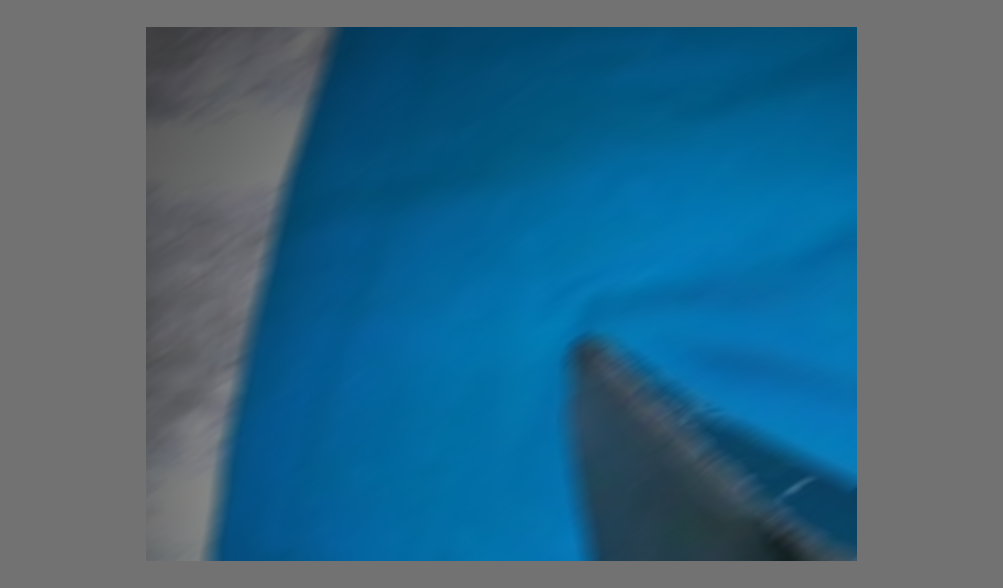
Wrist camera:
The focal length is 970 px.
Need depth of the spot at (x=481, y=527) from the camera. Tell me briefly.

Roughly 0.260 m from the viewpoint.

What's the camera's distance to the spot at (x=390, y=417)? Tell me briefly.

Close to 0.258 m.

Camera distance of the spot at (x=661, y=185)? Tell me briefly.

Looks like 0.252 m.

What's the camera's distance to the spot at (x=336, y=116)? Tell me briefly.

Around 0.253 m.

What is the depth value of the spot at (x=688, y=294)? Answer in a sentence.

Its depth is about 0.254 m.

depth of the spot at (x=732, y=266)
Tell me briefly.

Looks like 0.253 m.

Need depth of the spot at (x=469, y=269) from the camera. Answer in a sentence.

The spot at (x=469, y=269) sits about 0.255 m away.

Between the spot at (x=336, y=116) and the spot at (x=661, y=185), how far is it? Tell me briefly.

Roughly 0.087 m.

